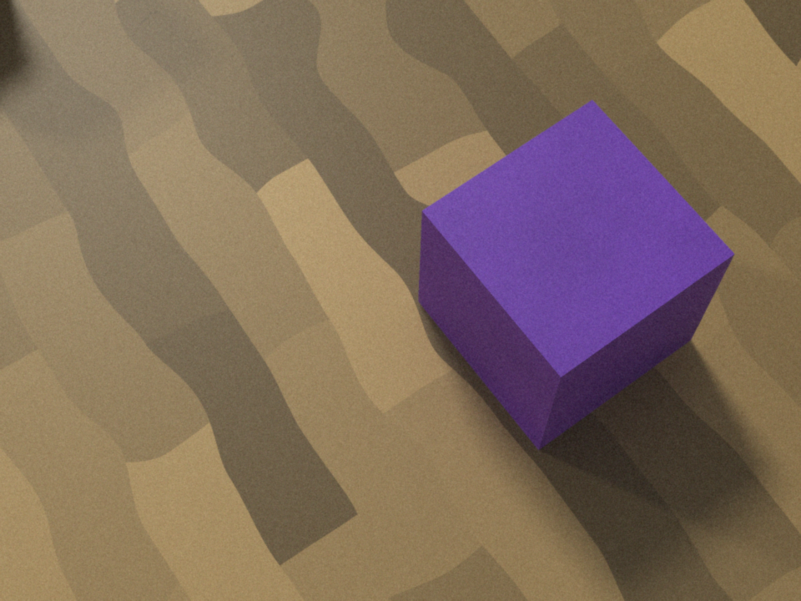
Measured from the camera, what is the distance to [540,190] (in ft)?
1.004

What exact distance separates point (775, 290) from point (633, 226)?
6.5 cm

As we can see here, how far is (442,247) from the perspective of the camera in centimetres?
30.6

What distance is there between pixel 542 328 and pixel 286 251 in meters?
0.086

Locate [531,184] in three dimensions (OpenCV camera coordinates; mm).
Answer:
(29, -25, 306)

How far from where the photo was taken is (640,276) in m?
0.297

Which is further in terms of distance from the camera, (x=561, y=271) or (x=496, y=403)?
(x=496, y=403)

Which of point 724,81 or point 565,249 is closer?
point 565,249

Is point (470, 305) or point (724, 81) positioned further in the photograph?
point (724, 81)

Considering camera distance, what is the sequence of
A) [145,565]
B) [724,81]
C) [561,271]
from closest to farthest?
[561,271] < [145,565] < [724,81]

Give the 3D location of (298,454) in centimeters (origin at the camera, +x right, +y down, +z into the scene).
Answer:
(-2.4, 3.6, 33.1)

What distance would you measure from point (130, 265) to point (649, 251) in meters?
0.132

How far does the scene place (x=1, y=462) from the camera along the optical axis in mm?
330

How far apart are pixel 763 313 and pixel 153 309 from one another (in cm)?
15.2

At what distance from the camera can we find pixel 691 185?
361 mm

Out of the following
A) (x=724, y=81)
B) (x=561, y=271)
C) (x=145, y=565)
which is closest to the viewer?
(x=561, y=271)

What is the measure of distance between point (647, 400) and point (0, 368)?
0.515 ft

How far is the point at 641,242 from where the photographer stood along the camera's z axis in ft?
0.987

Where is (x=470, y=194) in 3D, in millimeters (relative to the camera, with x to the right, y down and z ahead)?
(15, -23, 305)

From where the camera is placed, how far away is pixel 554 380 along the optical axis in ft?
0.960

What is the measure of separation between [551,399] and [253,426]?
2.98 inches

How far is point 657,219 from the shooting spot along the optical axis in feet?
0.995

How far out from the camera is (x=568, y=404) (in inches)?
12.32
